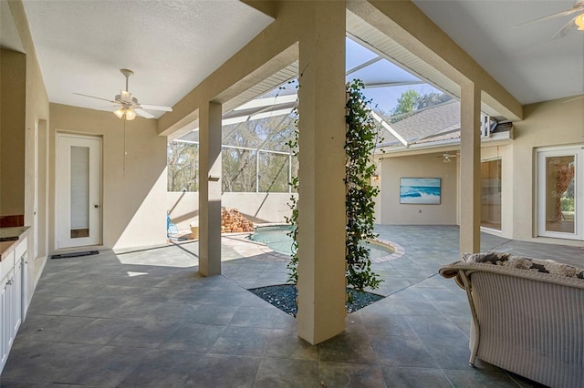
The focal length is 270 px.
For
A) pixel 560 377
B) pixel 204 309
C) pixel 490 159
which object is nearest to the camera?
pixel 560 377

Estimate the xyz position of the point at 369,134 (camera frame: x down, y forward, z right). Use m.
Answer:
(-0.53, 2.43, 0.69)

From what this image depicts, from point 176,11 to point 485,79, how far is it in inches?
185

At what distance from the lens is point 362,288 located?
262 centimetres

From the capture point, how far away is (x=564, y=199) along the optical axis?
21.0 feet

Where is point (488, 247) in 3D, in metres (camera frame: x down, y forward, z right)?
(1.19, 6.07, 4.39)

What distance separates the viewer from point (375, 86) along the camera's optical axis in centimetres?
657

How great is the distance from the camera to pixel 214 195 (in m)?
4.09

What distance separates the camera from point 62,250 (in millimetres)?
5258

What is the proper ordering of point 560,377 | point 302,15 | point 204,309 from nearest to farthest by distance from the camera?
point 560,377 < point 302,15 < point 204,309

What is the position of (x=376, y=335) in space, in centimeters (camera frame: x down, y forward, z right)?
(122, 234, 72)

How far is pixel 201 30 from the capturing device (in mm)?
2832

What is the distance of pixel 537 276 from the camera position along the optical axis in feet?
5.07

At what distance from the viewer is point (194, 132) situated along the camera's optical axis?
29.4 ft

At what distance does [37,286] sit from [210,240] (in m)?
2.17

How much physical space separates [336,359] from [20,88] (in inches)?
152

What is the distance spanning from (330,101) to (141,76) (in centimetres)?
314

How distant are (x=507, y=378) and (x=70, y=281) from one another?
482cm

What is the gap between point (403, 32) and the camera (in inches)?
111

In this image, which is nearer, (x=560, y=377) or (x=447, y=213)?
(x=560, y=377)

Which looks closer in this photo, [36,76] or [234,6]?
[234,6]

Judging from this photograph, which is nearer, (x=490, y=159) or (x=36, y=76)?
(x=36, y=76)

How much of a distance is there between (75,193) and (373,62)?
640 centimetres
